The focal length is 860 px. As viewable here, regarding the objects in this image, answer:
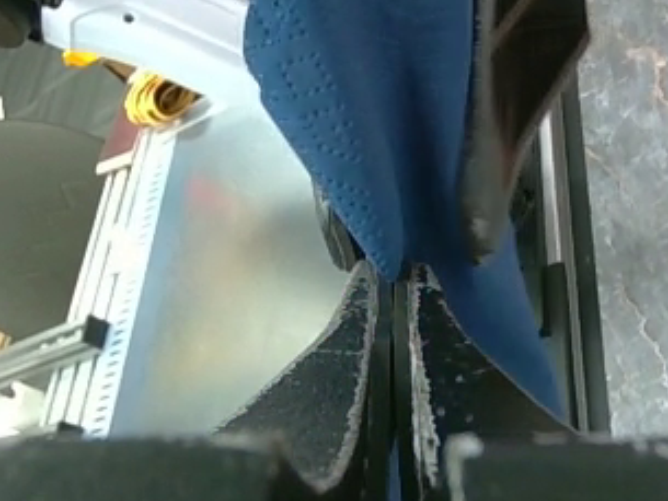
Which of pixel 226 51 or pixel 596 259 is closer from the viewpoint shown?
pixel 226 51

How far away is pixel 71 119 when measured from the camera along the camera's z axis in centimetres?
342.8

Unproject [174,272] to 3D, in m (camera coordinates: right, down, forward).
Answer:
(-0.155, 0.020, 0.866)

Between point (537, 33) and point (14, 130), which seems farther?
point (14, 130)

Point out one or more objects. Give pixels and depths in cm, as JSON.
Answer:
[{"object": "napkin", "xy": [371, 12], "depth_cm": 12.5}]

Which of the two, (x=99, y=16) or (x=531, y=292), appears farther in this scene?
(x=531, y=292)

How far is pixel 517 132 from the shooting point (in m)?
0.16

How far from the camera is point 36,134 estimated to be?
1442 mm

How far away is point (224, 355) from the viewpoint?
29.78 inches

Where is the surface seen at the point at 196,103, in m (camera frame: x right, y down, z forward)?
(-0.156, -0.169, 0.982)

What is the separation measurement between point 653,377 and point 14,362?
2.271ft

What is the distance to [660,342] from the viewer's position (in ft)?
1.60

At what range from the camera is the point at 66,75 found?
3.68m

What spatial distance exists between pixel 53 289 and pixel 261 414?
53.17 inches

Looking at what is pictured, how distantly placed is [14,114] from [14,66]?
17.52 inches

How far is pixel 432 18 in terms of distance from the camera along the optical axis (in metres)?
0.13

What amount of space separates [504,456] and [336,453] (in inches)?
1.60

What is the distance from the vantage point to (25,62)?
4160 mm
